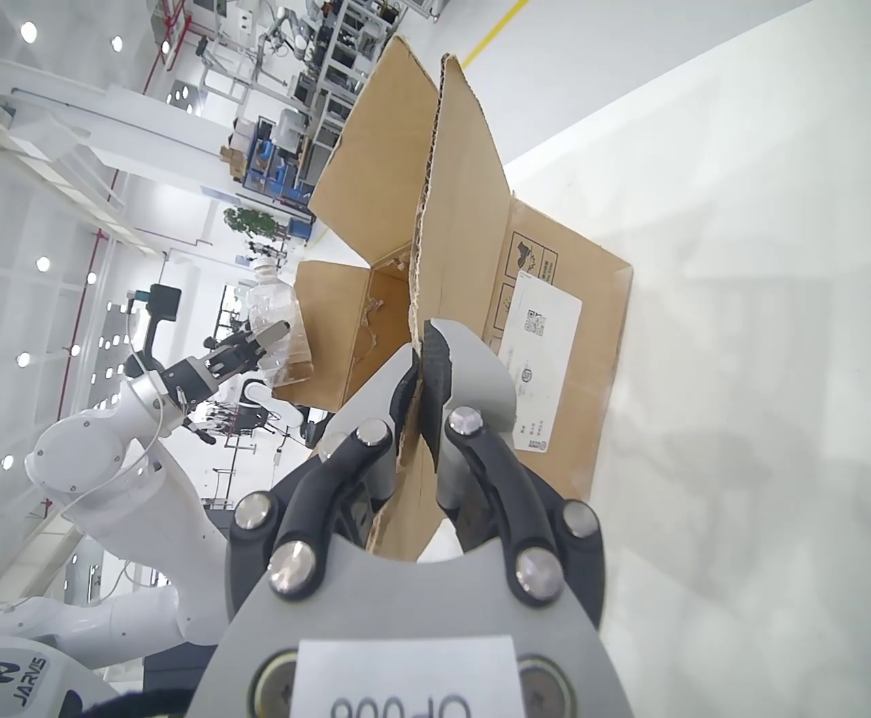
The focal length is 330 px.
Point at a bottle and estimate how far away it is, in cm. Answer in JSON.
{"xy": [273, 302], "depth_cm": 45.3}
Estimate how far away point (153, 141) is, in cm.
542.3
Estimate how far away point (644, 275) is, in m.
0.29
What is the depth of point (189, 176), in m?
5.72
